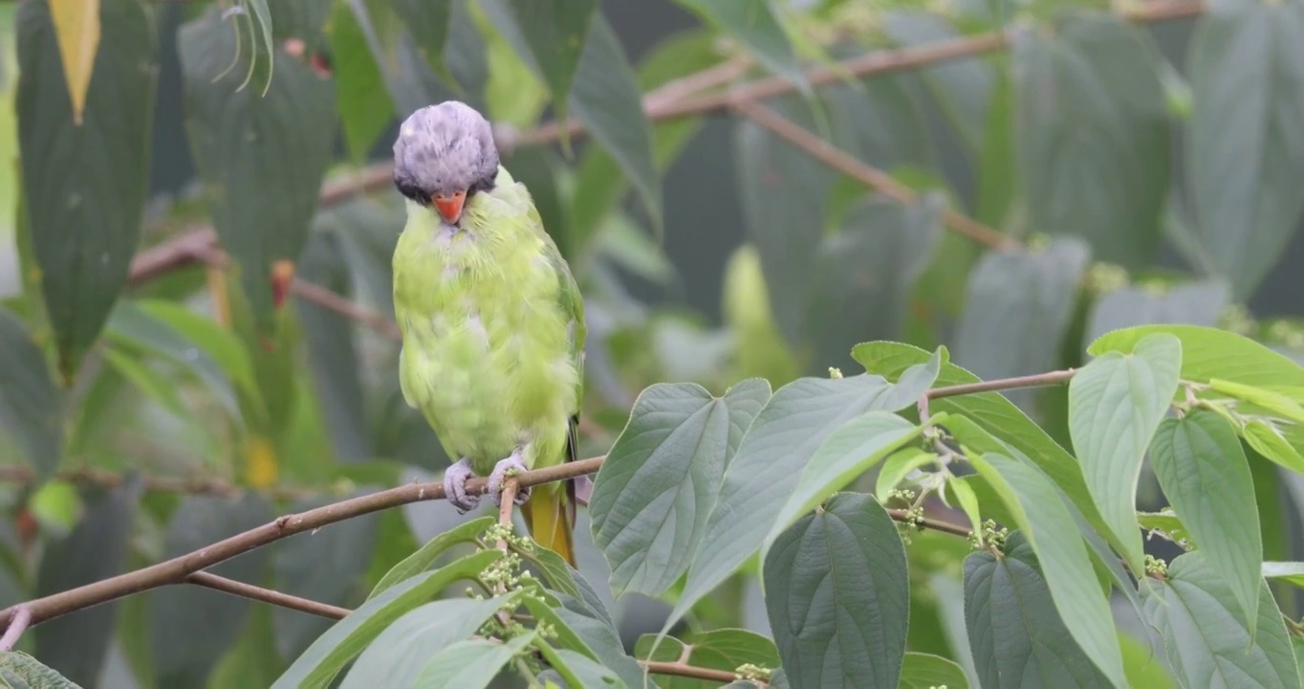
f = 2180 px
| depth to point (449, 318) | 912 mm. |
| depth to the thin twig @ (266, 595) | 717 mm. |
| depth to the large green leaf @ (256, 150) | 899 mm. |
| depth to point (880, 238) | 1198 mm. |
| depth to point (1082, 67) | 1168 mm. |
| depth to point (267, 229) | 901 mm. |
